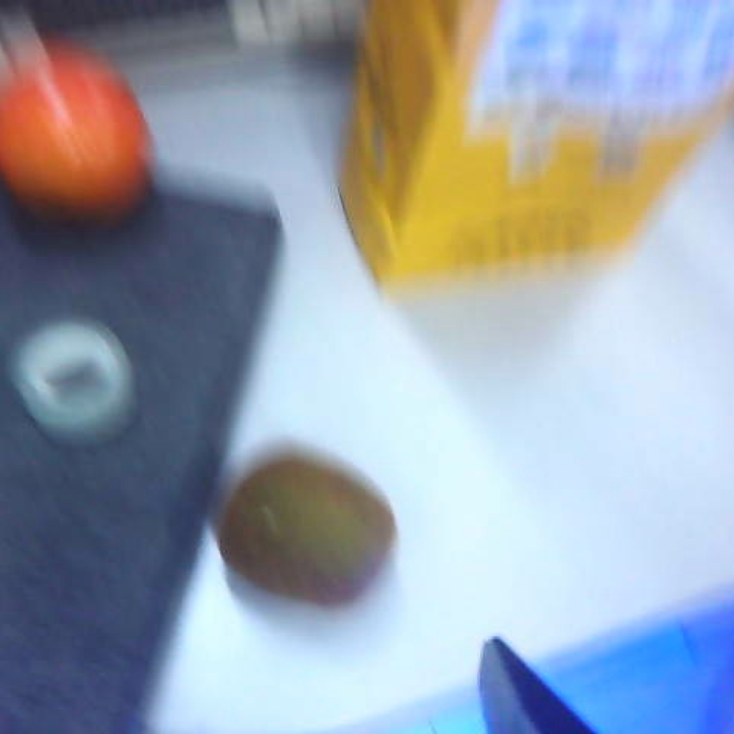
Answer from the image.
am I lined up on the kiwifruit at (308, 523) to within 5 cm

No

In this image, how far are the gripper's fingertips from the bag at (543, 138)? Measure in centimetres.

About 27.7 cm from the bag at (543, 138).

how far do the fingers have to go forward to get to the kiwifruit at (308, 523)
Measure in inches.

5.2 in.

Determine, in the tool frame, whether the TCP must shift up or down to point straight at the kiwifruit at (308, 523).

Go down.

